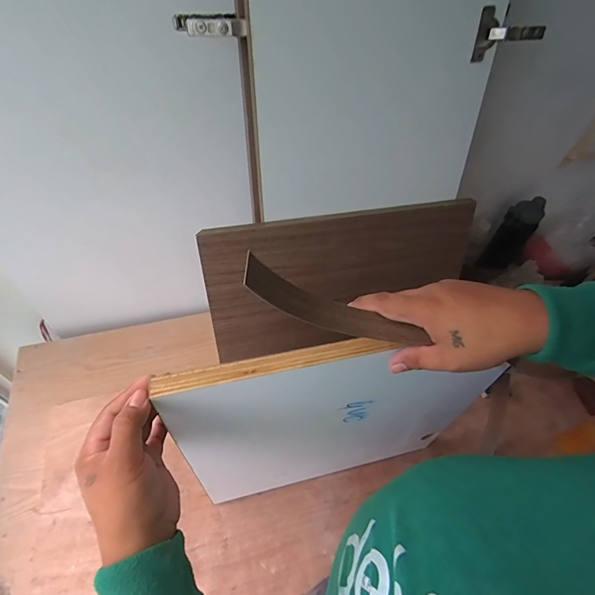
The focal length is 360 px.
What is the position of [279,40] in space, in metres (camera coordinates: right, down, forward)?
(-0.028, -0.408, 0.572)

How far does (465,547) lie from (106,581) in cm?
25.0

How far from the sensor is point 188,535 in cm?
64.0

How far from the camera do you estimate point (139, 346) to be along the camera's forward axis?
871 millimetres

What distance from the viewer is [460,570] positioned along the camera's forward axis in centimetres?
22.0

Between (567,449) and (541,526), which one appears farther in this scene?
(567,449)

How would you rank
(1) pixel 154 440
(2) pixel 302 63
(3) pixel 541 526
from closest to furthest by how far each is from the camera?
(3) pixel 541 526 → (1) pixel 154 440 → (2) pixel 302 63

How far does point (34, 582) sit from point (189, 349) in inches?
18.75

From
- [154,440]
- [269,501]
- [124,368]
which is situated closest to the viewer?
[154,440]

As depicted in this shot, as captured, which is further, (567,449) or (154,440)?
(567,449)

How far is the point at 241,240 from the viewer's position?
0.540 m

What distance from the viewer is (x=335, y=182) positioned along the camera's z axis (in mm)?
724

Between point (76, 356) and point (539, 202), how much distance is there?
1.149 metres

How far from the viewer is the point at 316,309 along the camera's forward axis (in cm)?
30.8

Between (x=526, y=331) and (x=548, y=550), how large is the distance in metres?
0.147

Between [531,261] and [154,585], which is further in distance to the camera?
[531,261]

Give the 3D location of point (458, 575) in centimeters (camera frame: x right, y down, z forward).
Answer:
(9.7, 16.7, 21.7)

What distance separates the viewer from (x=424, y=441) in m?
0.693

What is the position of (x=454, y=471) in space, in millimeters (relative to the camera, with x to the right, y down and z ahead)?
(146, 162, 335)

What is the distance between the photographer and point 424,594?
0.725ft

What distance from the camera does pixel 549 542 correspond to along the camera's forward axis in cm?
21.1

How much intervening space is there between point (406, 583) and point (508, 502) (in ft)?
0.301

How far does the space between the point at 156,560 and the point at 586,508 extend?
0.294 m
